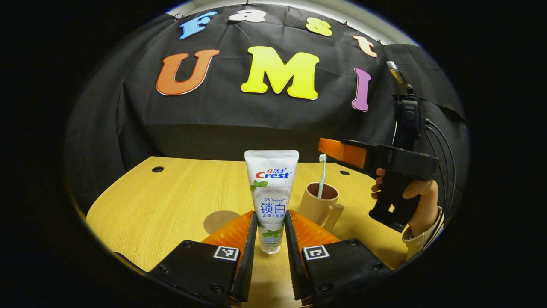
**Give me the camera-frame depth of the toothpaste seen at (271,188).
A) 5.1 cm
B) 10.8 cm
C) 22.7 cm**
B

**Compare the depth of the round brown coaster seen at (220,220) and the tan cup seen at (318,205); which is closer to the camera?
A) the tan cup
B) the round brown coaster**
A

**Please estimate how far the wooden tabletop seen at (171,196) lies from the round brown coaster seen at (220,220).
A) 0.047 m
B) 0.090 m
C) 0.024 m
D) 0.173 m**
D

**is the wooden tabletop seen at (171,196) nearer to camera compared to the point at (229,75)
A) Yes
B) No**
A

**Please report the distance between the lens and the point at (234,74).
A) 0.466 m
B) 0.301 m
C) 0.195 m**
A

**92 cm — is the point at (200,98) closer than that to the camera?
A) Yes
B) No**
A

